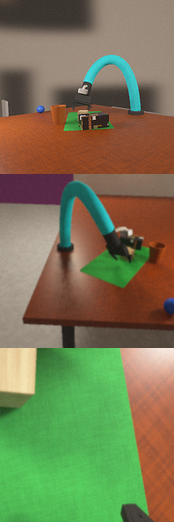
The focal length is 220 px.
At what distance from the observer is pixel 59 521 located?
138mm

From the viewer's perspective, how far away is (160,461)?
0.554 feet

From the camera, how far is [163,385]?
16.9 centimetres

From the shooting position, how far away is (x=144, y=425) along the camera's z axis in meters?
0.16

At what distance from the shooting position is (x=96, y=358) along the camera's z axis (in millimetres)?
147

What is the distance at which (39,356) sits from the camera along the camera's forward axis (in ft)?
0.43

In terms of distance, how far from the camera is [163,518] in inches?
6.71

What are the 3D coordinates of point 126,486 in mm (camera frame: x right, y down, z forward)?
(26, 35, 157)

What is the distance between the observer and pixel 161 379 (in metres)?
0.17

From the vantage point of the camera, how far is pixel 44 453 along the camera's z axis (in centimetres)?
13.4
